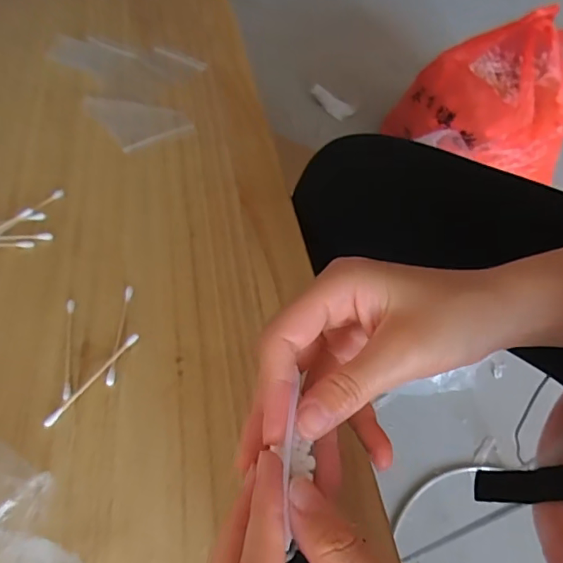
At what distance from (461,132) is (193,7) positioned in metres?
0.608

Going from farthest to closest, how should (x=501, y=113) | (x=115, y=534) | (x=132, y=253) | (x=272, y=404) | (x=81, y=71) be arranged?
1. (x=501, y=113)
2. (x=81, y=71)
3. (x=132, y=253)
4. (x=115, y=534)
5. (x=272, y=404)

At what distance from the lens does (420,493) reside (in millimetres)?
728

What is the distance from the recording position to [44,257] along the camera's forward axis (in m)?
0.347

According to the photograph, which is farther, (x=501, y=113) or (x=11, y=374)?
(x=501, y=113)

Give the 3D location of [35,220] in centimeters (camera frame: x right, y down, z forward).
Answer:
(-18.1, -4.5, 35.6)

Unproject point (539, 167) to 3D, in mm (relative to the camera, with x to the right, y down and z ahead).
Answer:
(558, -246, 1049)

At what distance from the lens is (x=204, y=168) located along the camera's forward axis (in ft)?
1.349

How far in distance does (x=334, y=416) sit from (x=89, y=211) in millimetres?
267

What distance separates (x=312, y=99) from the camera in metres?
1.433

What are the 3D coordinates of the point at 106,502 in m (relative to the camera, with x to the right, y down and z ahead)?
(-0.090, 0.114, 0.250)

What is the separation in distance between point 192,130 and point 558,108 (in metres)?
0.908

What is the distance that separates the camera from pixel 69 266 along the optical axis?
34.2 centimetres

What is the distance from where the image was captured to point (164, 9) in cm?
58.4

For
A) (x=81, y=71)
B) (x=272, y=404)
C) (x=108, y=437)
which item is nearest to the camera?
(x=272, y=404)

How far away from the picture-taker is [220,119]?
0.452 metres

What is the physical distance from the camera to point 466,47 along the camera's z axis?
1.022 m

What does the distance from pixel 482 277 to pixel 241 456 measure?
0.455 feet

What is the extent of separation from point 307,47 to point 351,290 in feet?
5.318

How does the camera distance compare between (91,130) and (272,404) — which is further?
(91,130)

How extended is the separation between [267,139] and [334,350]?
263 mm

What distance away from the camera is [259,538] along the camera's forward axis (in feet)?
0.553

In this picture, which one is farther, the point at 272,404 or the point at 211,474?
the point at 211,474
